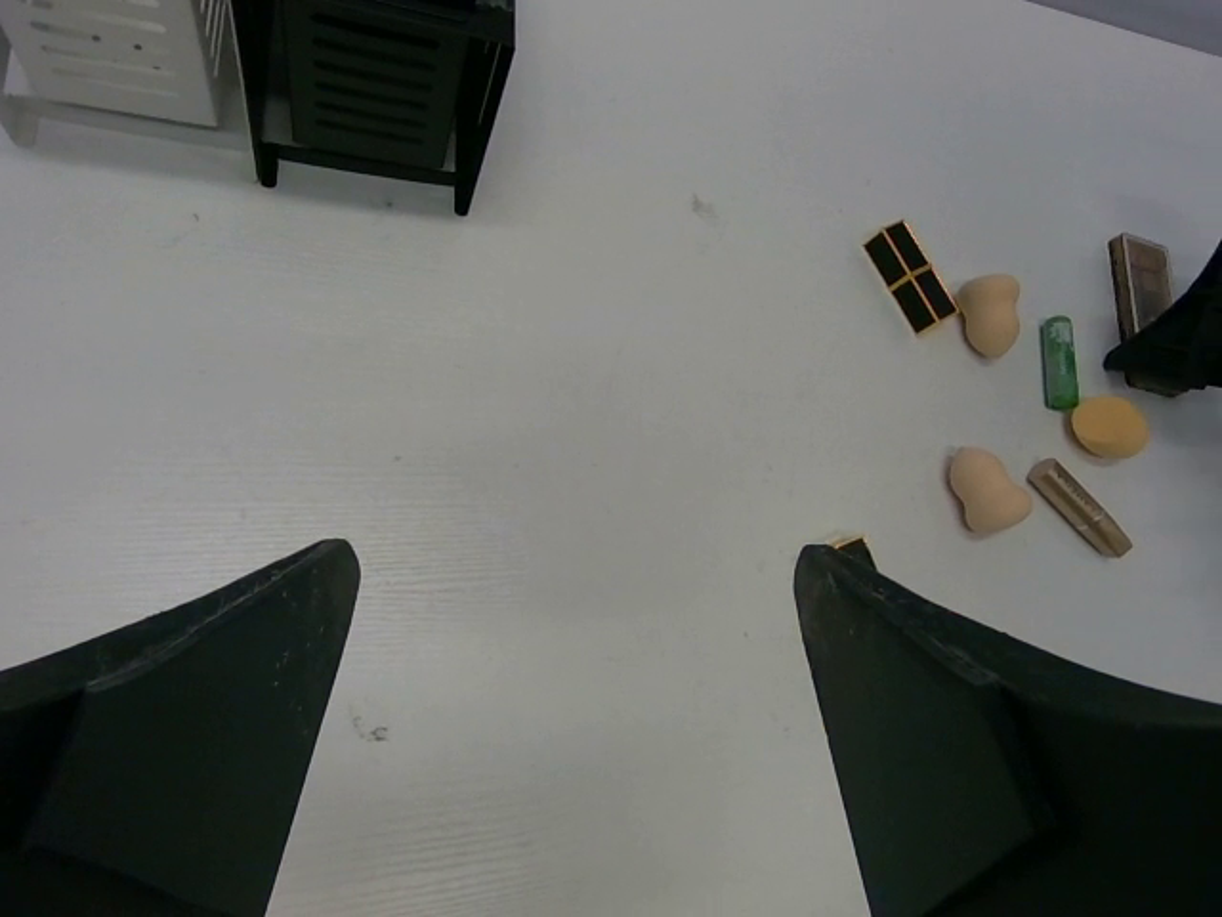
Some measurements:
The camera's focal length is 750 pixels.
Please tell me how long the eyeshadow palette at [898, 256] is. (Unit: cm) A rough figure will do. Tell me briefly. That's around 7 cm.
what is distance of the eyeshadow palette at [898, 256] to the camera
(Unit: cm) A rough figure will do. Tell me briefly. Somewhere near 49 cm.
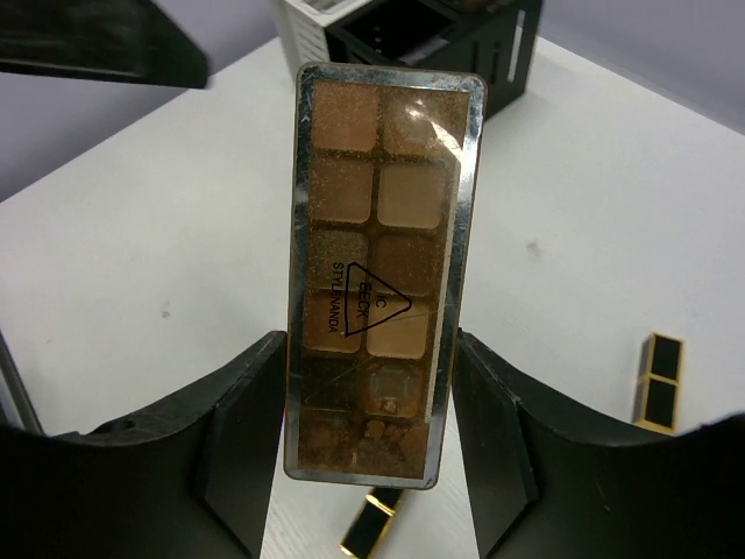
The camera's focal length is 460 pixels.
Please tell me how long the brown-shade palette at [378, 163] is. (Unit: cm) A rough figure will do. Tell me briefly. That's around 13 cm.
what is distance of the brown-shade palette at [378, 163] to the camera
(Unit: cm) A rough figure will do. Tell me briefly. Somewhere near 13 cm.
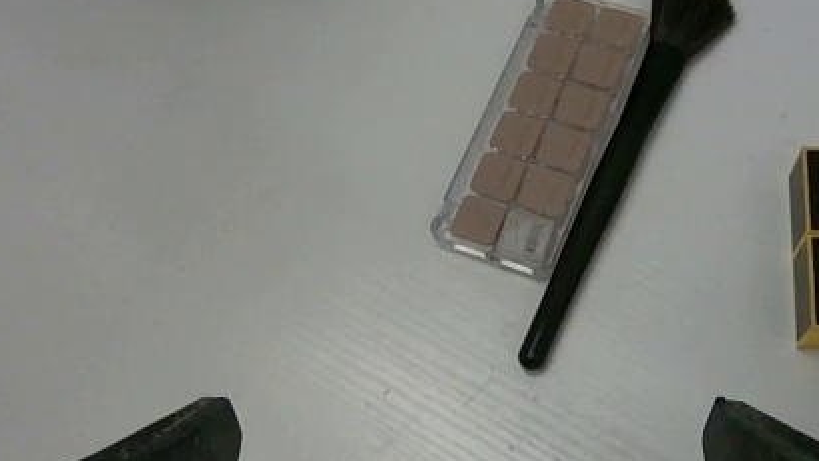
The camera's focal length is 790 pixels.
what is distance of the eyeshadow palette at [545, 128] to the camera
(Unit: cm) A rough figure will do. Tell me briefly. Somewhere near 33 cm.
